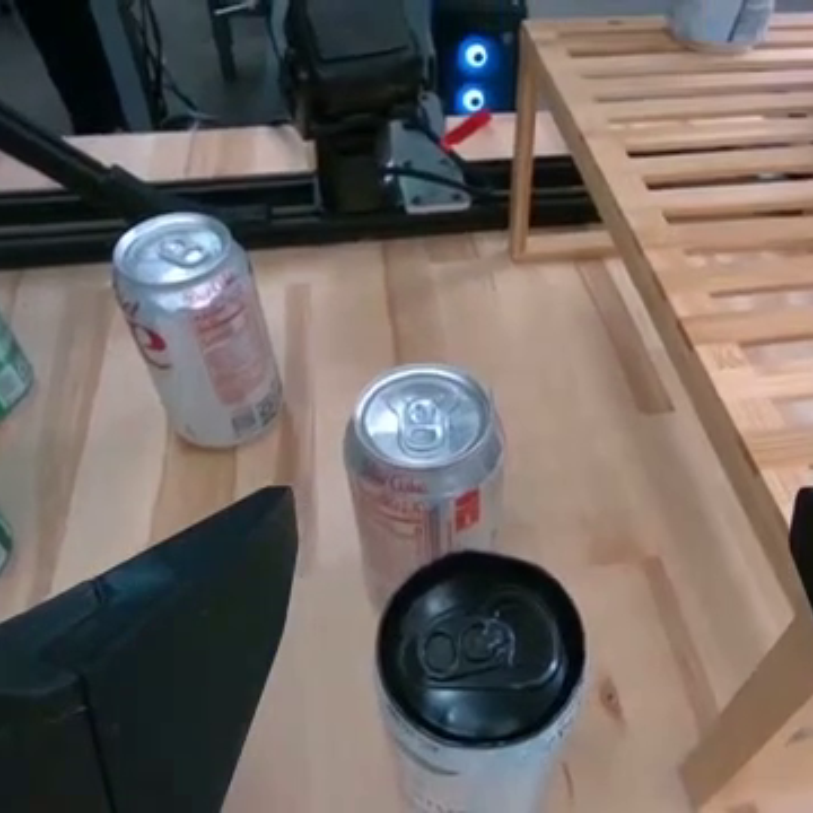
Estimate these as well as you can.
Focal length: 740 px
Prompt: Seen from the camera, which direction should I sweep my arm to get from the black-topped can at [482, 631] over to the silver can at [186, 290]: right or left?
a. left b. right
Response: a

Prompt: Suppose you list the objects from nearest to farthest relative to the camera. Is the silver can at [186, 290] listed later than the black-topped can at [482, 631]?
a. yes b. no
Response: a

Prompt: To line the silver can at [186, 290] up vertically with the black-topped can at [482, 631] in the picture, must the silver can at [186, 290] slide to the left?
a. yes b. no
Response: b

